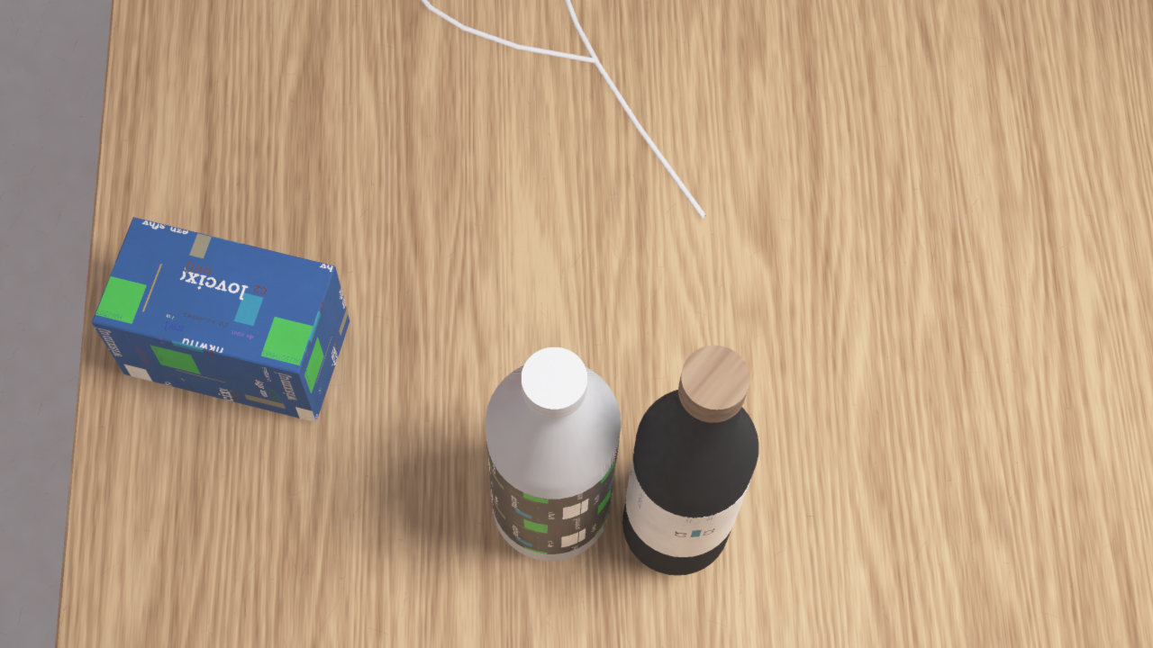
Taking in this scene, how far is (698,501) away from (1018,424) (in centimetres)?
25.9

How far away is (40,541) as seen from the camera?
1.78 meters

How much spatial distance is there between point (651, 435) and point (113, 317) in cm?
30.4

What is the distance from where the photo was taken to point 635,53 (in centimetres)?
107.6

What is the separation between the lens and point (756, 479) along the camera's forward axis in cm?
97.1

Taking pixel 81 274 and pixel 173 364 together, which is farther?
pixel 81 274

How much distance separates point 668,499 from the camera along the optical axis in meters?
0.83

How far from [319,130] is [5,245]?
3.222ft

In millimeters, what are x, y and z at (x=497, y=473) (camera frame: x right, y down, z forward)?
(-39, 74, 850)

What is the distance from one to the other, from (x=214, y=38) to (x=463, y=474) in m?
0.33

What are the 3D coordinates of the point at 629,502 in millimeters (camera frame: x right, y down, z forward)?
(28, 94, 901)

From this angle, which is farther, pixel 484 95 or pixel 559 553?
pixel 484 95

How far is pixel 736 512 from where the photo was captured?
34.58 inches

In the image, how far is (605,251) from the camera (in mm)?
1024

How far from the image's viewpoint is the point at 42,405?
6.031 ft

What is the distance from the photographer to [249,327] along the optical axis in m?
0.91
